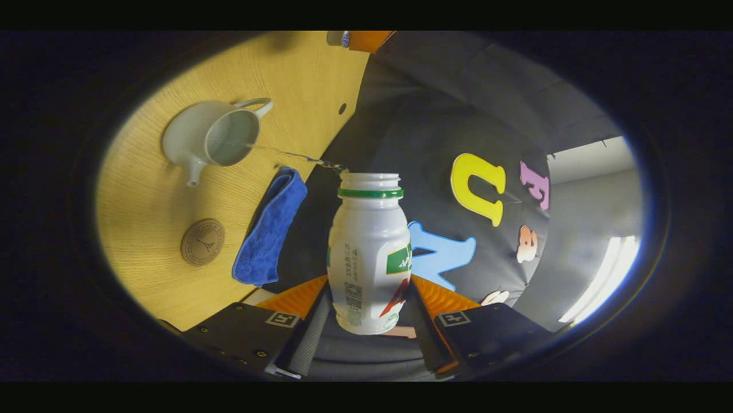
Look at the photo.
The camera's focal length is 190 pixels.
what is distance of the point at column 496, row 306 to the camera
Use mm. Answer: 73
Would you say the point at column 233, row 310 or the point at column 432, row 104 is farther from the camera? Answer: point at column 432, row 104
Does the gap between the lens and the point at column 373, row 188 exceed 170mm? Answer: No.
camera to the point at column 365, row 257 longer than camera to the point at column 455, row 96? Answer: No.
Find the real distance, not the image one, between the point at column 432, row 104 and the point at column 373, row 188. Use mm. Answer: 711
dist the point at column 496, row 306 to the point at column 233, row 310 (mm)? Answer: 139
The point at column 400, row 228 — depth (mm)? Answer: 106
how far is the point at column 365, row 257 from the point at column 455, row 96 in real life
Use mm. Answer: 868
